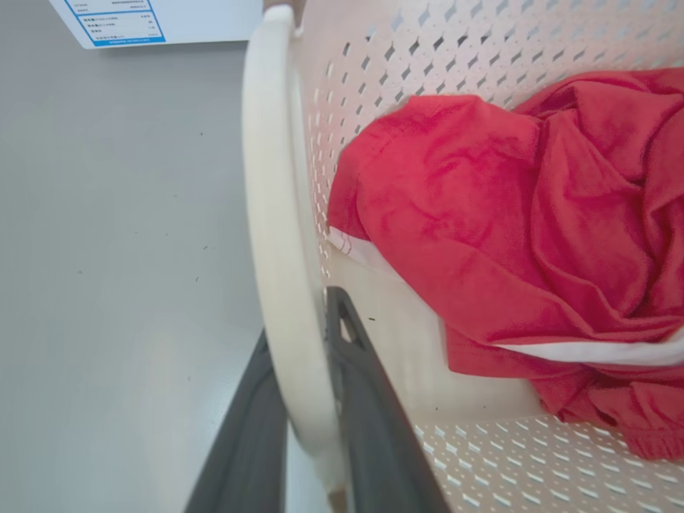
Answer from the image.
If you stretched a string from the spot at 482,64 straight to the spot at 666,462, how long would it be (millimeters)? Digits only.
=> 216
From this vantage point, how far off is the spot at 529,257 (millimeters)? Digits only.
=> 207
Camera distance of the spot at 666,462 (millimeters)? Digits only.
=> 166
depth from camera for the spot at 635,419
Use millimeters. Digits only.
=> 174
